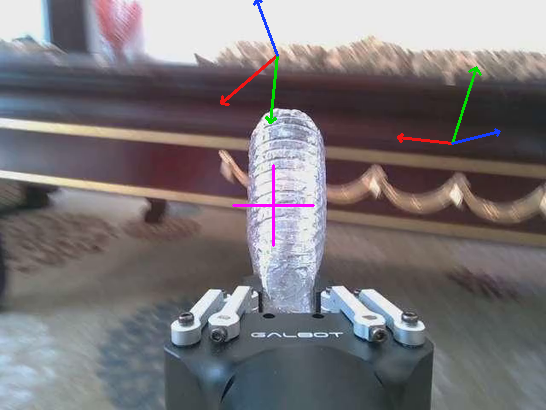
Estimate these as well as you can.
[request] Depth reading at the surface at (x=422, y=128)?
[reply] 18.0 inches
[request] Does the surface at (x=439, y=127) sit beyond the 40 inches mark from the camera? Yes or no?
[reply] No
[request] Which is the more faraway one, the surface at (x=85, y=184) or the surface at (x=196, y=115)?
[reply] The surface at (x=85, y=184)
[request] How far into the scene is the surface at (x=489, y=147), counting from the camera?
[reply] 17.4 inches
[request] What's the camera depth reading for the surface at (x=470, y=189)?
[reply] 18.3 inches
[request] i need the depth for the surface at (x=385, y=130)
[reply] 18.4 inches
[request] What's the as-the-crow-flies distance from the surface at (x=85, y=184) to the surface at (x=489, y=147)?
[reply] 25.1 inches
